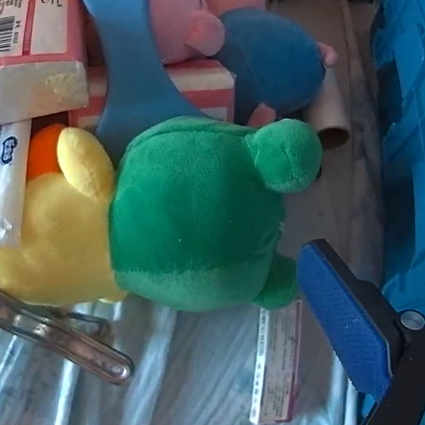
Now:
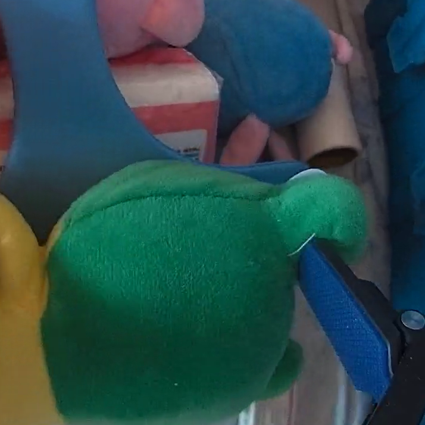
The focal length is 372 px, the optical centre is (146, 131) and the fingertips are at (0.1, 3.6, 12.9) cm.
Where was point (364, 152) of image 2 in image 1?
[358, 135]
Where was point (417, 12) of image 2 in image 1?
[389, 23]
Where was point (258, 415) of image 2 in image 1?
[271, 323]
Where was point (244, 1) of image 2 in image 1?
[256, 24]
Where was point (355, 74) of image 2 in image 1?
[355, 77]
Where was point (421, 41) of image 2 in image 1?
[390, 44]
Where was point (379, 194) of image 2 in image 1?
[372, 169]
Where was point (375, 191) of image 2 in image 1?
[368, 166]
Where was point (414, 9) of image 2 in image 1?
[388, 21]
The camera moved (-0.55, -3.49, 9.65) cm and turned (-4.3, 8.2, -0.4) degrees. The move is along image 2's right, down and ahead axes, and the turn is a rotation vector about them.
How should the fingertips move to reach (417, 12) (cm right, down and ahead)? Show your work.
In image 1: (389, 23)
Lens distortion: too large to triangulate
Depth ≈ 18.7 cm
Right of the camera ≈ 17.9 cm
Down from the camera ≈ -7.8 cm
From the fingertips = (right, down, depth) - fingertips = (17.9, -7.8, 18.7) - (0.1, 3.6, 12.9) = (17.8, -11.4, 5.8) cm
Between the fingers? no
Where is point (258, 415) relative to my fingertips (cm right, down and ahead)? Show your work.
In image 1: (271, 323)
Lens distortion: too large to triangulate
Depth ≈ 17.3 cm
Right of the camera ≈ 7.0 cm
Down from the camera ≈ 17.7 cm
From the fingertips = (right, down, depth) - fingertips = (7.0, 17.7, 17.3) - (0.1, 3.6, 12.9) = (6.9, 14.1, 4.4) cm
Between the fingers? no
